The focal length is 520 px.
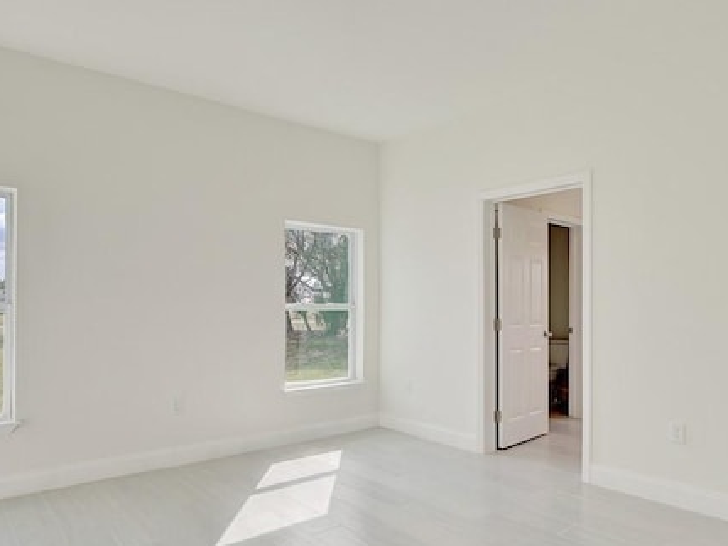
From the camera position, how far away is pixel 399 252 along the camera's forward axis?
5132mm

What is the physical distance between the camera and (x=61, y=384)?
3.38m

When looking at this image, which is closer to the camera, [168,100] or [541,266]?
[168,100]

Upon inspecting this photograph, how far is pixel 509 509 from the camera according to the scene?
311cm

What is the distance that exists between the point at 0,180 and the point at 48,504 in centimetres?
203

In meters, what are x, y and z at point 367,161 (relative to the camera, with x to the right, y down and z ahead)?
(0.02, -1.09, 5.30)

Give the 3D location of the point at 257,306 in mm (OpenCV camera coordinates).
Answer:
(-907, 293, 4391)

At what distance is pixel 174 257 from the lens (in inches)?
155

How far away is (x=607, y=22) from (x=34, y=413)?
418cm

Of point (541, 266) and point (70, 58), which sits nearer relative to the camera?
point (70, 58)

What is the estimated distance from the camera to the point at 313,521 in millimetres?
2866

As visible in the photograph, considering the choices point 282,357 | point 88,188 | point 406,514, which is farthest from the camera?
point 282,357

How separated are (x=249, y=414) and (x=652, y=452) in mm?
2940

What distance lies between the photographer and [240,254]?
430 cm

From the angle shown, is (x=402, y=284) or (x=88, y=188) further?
(x=402, y=284)

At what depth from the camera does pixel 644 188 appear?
346 cm

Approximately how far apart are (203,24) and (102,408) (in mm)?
2573

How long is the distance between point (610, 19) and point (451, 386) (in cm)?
290

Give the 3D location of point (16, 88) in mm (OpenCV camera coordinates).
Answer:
(-2216, -1164, 3317)

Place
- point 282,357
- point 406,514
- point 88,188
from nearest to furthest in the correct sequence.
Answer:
point 406,514
point 88,188
point 282,357

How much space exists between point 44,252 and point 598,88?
3.85 metres

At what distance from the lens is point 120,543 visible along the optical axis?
2557 millimetres

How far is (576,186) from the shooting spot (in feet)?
12.8
